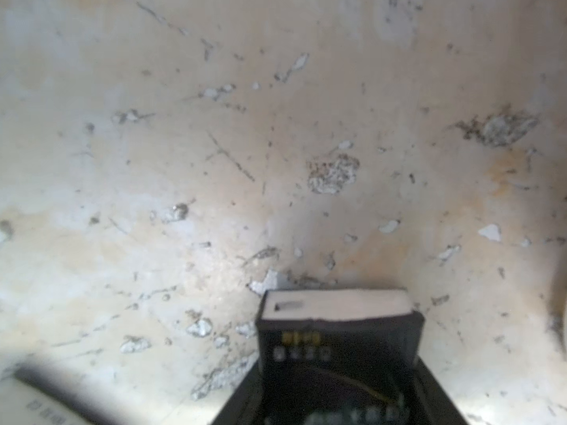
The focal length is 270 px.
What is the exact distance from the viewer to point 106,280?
0.323ft

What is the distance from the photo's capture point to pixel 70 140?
3.53 inches

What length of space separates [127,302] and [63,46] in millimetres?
73

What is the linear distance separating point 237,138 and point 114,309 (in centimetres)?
6.9

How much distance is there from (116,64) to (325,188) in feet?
0.22

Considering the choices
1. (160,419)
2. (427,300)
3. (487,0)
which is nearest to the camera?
(487,0)

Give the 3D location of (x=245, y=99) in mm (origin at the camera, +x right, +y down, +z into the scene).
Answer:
(-10, -31, 81)

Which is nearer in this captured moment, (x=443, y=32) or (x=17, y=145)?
(x=443, y=32)

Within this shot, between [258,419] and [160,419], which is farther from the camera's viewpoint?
[160,419]

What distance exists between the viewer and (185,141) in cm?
8.5

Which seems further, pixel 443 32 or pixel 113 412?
pixel 113 412

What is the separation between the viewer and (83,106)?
87 millimetres

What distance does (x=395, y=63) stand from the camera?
0.239 feet

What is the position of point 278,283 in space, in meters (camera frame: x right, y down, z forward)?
(-0.001, 0.022, 0.091)

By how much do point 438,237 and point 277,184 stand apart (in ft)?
0.18

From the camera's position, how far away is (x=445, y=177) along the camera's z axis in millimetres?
77

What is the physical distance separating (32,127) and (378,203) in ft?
0.34

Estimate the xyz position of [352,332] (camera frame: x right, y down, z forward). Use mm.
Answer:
(18, 29, 67)

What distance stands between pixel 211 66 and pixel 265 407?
0.293 ft

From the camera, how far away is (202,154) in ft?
0.28

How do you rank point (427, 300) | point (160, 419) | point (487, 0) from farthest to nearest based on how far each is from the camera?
point (160, 419) → point (427, 300) → point (487, 0)

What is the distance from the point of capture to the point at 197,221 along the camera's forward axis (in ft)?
0.30

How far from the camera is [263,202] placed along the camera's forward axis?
0.283ft
